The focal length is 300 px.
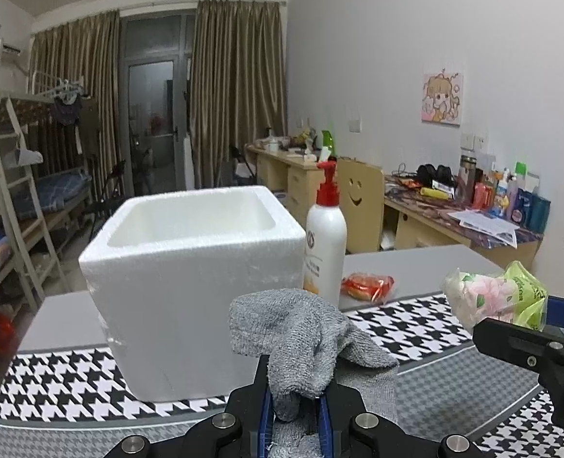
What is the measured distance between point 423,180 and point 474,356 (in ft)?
3.867

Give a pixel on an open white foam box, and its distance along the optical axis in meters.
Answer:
(194, 283), 0.206 meters

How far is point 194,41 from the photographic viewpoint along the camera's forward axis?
3.054 m

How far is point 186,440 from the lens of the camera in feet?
0.200

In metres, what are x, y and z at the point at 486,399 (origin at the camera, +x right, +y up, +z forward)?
(0.225, -0.174, 0.229)

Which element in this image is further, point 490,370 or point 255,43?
point 255,43

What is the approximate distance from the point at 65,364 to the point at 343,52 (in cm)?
273.9

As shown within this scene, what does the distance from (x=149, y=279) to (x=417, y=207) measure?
3.194 ft

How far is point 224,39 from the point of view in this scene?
314.7cm

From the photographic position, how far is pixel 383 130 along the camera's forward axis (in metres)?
1.927

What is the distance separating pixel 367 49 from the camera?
76.03 inches

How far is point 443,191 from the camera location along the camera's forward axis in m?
1.204

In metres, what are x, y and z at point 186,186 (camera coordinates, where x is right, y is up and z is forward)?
(-1.216, 0.576, 3.702)

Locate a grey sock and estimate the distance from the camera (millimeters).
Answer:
[308,336], 94 millimeters

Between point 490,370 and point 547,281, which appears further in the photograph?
point 547,281

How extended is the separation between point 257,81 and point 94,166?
7.281ft

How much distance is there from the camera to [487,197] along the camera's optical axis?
1.059 metres

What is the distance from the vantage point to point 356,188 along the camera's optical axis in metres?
1.239

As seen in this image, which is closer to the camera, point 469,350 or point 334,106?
point 469,350
